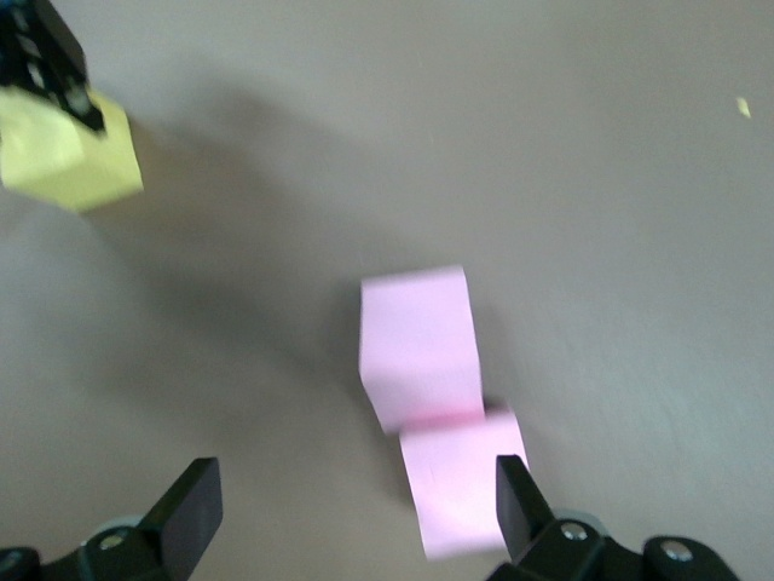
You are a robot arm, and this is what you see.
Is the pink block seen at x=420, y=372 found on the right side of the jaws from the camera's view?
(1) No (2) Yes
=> (2) Yes
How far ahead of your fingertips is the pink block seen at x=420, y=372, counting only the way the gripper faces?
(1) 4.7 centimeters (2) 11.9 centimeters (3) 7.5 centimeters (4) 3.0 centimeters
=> (3) 7.5 centimeters
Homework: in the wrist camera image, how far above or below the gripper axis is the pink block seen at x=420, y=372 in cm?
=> 1.1 centimeters up.
